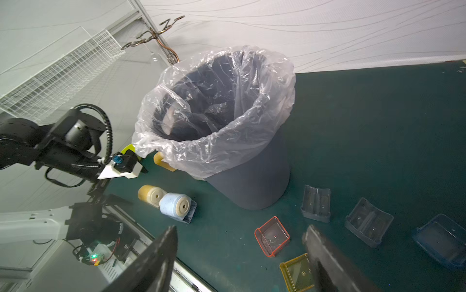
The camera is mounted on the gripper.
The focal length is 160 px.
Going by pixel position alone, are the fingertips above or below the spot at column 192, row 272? above
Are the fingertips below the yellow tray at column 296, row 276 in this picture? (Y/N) N
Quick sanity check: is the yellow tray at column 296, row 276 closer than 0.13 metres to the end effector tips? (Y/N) N
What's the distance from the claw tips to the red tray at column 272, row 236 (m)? 0.326
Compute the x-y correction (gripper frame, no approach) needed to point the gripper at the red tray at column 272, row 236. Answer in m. right 0.073 / down 0.258
